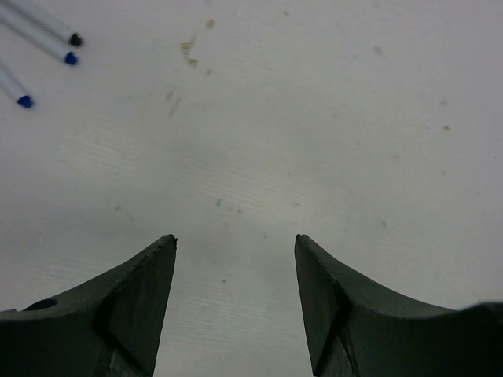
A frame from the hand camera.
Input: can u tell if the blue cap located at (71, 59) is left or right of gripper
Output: Left
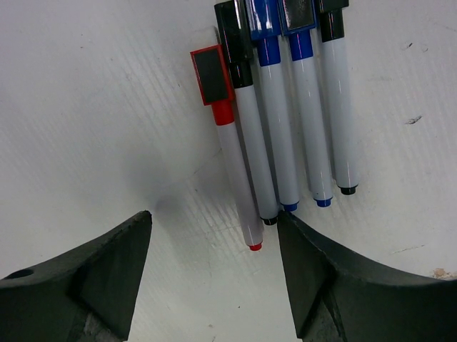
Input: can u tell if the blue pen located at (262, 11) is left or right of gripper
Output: Right
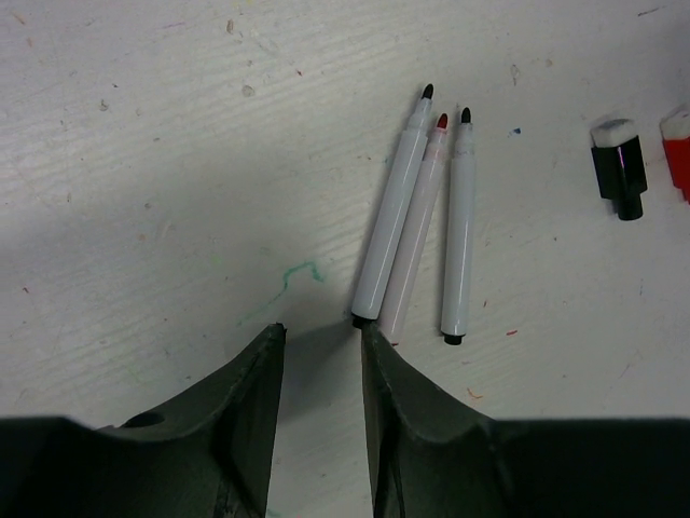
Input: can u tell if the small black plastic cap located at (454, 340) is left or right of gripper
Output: Right
